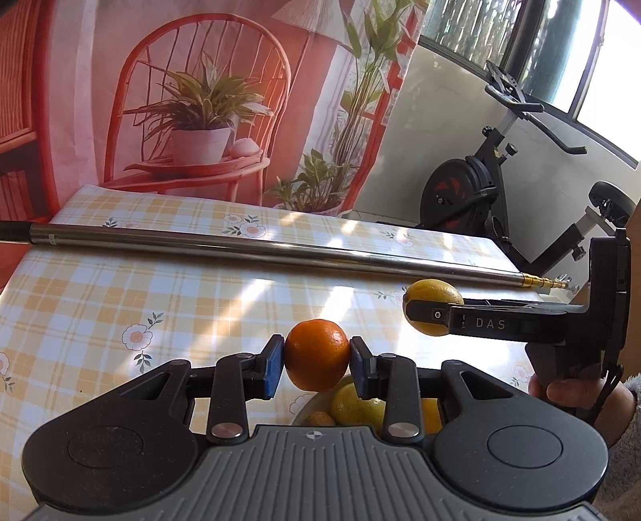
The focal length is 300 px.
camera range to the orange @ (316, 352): 5.3 in
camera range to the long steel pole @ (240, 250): 14.0 in
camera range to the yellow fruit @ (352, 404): 8.6 in
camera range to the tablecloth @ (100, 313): 9.8 in
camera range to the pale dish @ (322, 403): 9.0 in
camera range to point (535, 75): 43.5 in
